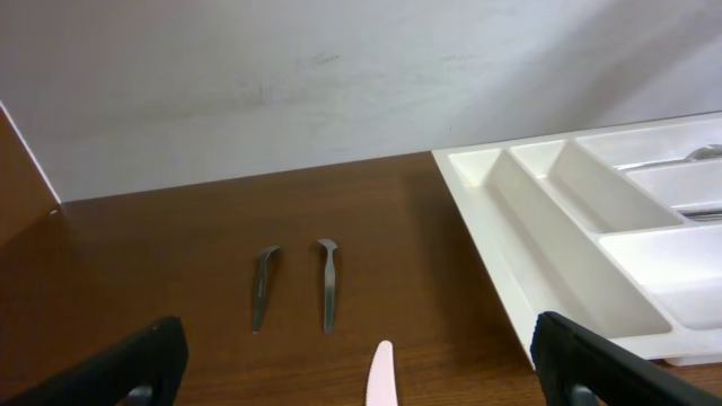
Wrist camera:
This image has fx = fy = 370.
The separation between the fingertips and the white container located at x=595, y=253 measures 27.6 cm.
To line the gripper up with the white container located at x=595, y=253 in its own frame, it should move 19.0 cm to the right and 9.4 cm down.
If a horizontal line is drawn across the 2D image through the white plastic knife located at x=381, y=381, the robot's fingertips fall above it.
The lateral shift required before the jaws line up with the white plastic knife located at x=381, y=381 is 1.5 cm to the right.
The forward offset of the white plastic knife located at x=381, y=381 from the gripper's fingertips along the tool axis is 11.2 cm.
